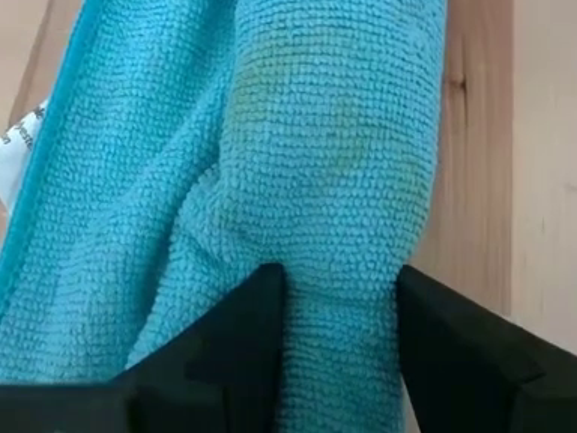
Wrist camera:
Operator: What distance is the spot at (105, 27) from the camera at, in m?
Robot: 0.127
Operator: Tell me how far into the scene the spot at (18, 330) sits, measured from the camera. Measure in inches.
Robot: 4.4
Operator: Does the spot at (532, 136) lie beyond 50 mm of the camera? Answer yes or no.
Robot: Yes
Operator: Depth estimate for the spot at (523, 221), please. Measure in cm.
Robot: 12.1
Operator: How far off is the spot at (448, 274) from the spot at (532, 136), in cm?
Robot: 4.3
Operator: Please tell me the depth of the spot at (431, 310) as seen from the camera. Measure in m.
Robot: 0.082
